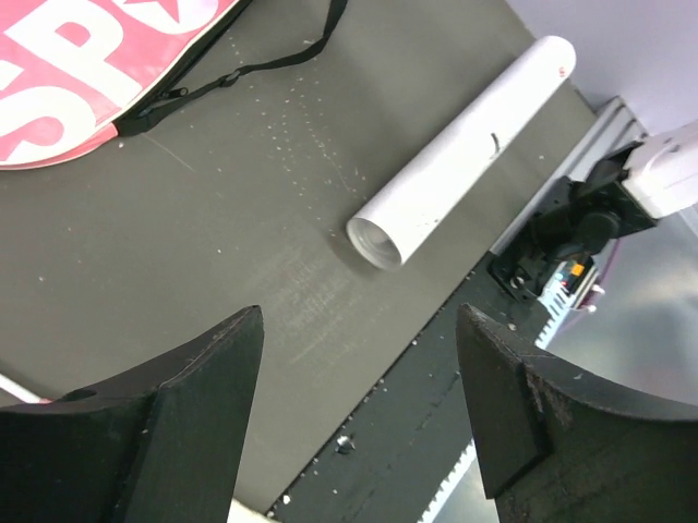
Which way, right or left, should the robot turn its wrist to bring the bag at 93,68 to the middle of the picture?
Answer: left
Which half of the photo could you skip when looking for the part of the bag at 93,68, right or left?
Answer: right
